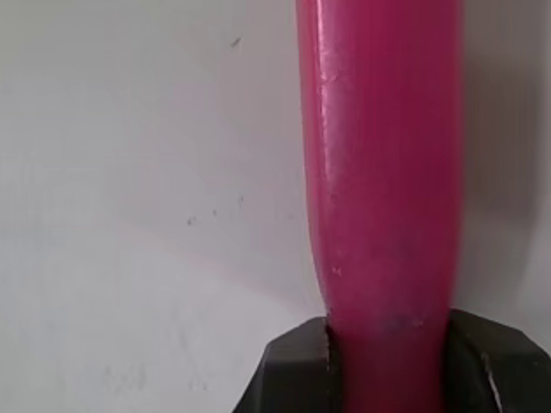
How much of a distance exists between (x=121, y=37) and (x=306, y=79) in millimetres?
40

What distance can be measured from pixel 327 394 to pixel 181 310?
5.2 cm

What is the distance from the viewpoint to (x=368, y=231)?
0.085m

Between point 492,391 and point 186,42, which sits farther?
point 186,42

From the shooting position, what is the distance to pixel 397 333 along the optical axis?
0.283 ft

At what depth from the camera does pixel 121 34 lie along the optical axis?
113 millimetres

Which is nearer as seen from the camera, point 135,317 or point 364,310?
point 364,310

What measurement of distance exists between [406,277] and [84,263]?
0.205 ft

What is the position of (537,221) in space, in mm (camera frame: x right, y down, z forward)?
(37, 2, 96)

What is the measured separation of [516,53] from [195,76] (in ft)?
0.155

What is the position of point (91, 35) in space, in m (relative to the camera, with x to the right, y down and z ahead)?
(-0.029, -0.027, 0.115)

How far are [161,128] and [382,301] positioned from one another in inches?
1.89

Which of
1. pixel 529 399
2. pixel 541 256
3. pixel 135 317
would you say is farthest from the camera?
pixel 135 317

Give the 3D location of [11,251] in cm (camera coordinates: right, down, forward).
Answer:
(-4.8, 0.8, 12.8)

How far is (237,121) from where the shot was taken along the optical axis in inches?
4.20

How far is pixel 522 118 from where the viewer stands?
0.096 meters

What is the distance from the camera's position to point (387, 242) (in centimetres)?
8.5

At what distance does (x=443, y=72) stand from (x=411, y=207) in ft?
0.054

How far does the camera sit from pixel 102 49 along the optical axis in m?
0.115

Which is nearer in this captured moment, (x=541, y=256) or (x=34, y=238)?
(x=541, y=256)

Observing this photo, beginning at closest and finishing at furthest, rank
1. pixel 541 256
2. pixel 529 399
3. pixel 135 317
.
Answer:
pixel 529 399, pixel 541 256, pixel 135 317

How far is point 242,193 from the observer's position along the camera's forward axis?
0.358ft

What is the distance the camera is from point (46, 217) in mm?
124
